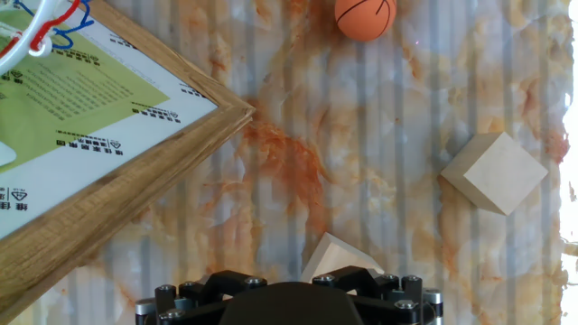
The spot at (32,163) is 0.213 meters above the table.
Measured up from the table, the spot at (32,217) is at 0.240 meters.
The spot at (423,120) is 0.000 meters above the table.
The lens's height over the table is 0.442 meters.
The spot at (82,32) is 0.067 meters above the table.
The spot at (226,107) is 0.031 meters above the table.
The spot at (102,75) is 0.102 meters above the table.
